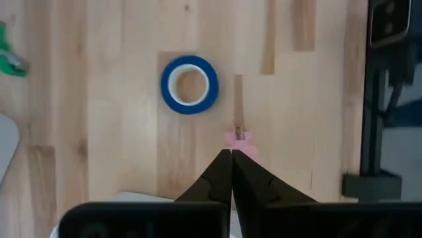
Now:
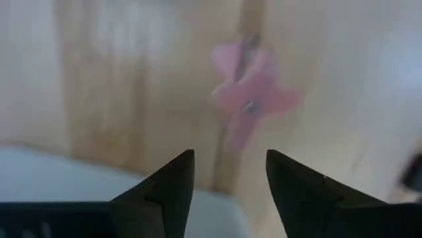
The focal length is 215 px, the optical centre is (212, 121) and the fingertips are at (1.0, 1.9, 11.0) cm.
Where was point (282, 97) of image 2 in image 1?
[259, 153]
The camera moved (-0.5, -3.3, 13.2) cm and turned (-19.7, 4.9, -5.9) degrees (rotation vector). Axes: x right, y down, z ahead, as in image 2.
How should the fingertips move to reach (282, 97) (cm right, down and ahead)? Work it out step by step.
Match in image 1: (259, 153)
Lens distortion: small
Without the rotation = (259, 153) rotated by (19.7, -4.9, 5.9) degrees = (240, 82)
Shift in x = 240 - 282 = -42 px
Pixels from centre = 240 - 212 = 28 px
Depth = (focal length * move right - pixels from centre * move ahead) / shift = (215 * (-0.5) - 28 * 13.2) / (-42) = (-107.5 - 369.6) / (-42) = -477.1 / (-42) = 11.4 cm
Right of the camera = (x - centre x) * depth / focal length = (282 - 212) * 11.4 / 215 = 3.7 cm
Down from the camera = (y - centre y) * depth / focal length = (97 - 121) * 11.4 / 215 = -1.3 cm
From the fingertips = (right, down, depth) - fingertips = (3.7, -1.3, 11.4) - (1.0, 1.9, 11.0) = (2.7, -3.2, 0.4) cm
Would the fingertips close on that exact spot? no
